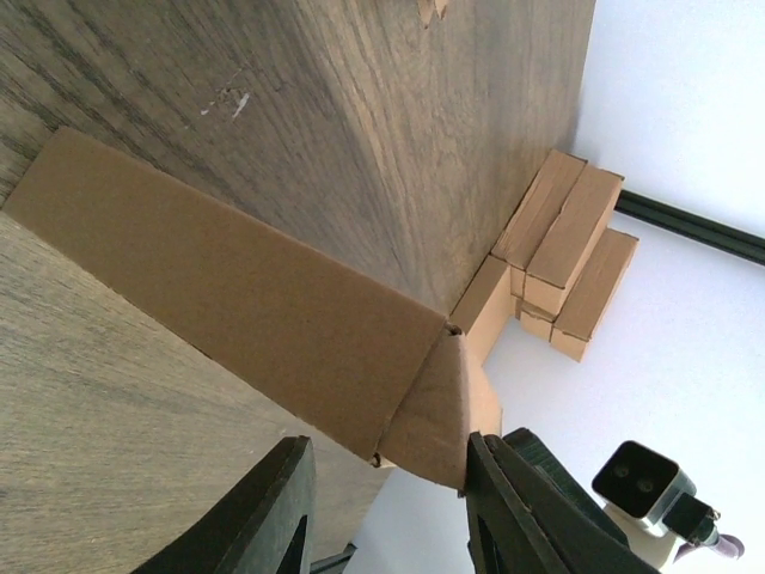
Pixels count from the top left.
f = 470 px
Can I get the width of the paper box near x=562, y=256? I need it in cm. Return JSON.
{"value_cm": 5.8}
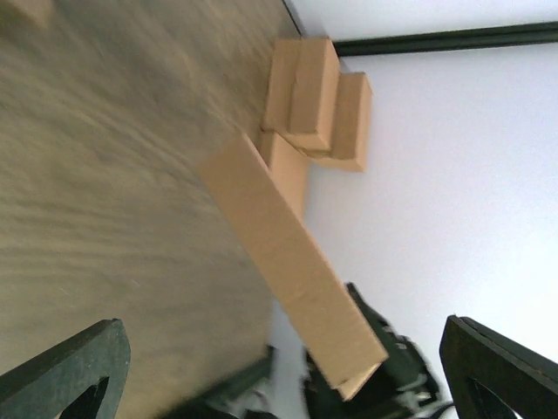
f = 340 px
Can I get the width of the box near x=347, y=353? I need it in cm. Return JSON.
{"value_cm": 3.1}
